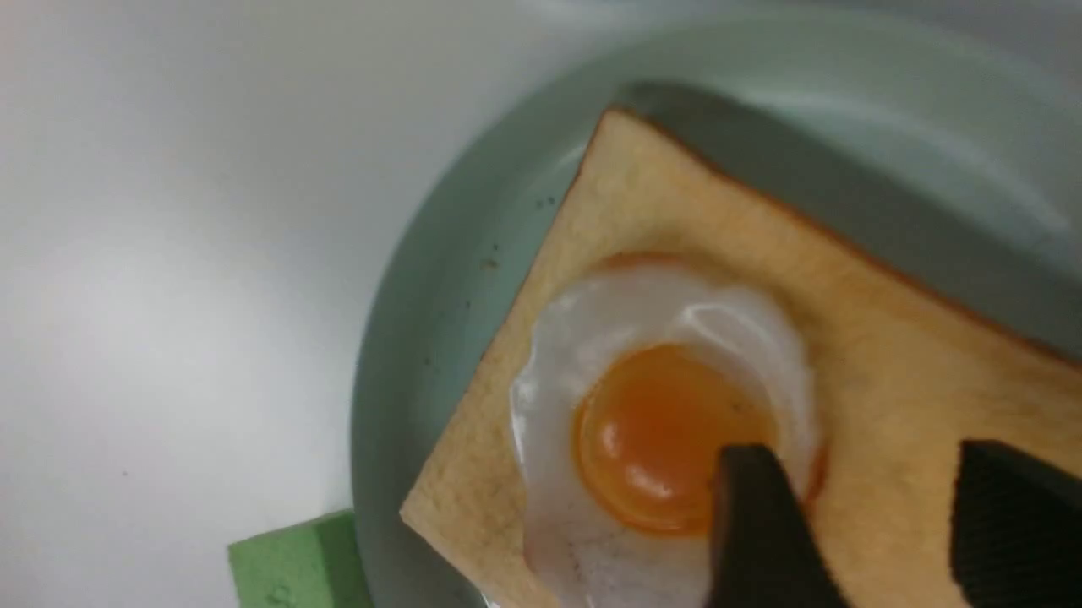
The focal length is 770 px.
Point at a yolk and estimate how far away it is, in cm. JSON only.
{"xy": [663, 410], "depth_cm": 14.7}
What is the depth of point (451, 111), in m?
0.200
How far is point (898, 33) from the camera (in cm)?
14.2
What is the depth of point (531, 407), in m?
0.164
